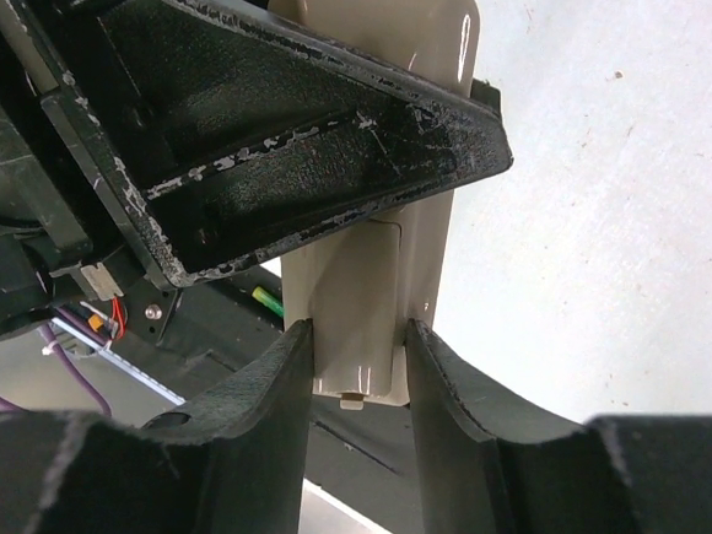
Could you check which is nearer to the camera, the surface at (313, 417) or the surface at (264, 54)?
[a] the surface at (313, 417) [b] the surface at (264, 54)
b
For the log: distance between the surface at (313, 417) and the surface at (476, 188)?
[a] 0.47 metres [b] 0.92 metres [c] 0.24 metres [d] 1.78 metres
c
If I'm looking through this camera, how far away is the surface at (193, 338)?
[a] 0.95 metres [b] 2.06 metres [c] 0.44 metres
c
Who's closer to the camera, the surface at (183, 270) or the surface at (476, 188)?
[a] the surface at (183, 270) [b] the surface at (476, 188)
a
Compare the depth of the surface at (117, 133) and the surface at (239, 285). Which is farther?
[a] the surface at (117, 133) [b] the surface at (239, 285)
b
